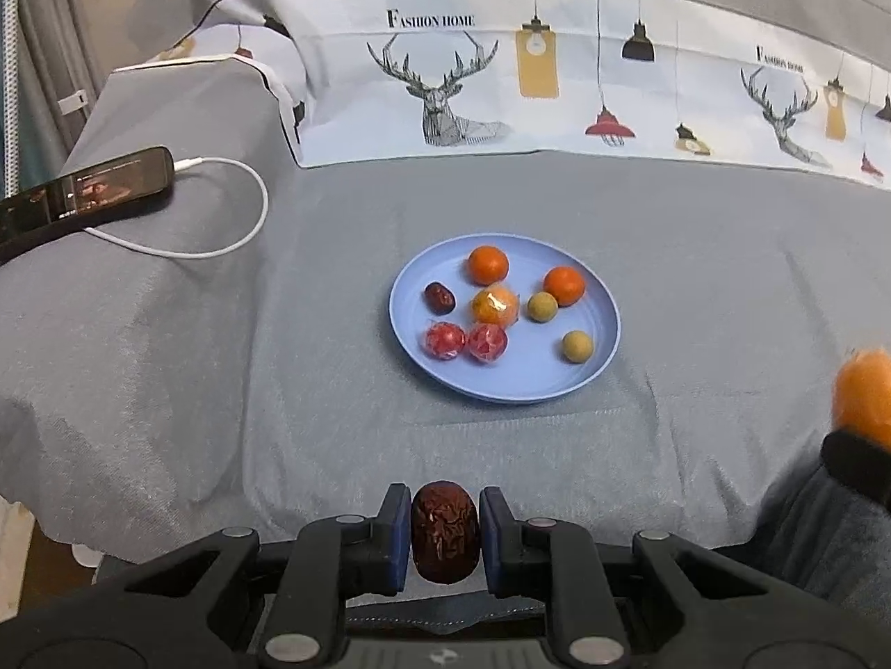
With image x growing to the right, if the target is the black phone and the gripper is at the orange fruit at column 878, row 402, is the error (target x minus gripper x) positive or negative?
negative
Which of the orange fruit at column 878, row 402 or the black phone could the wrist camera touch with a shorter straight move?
the orange fruit
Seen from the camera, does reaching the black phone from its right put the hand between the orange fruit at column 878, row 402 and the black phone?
yes
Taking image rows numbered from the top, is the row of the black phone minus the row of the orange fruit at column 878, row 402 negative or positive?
negative
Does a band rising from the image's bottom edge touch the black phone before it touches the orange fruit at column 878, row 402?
no
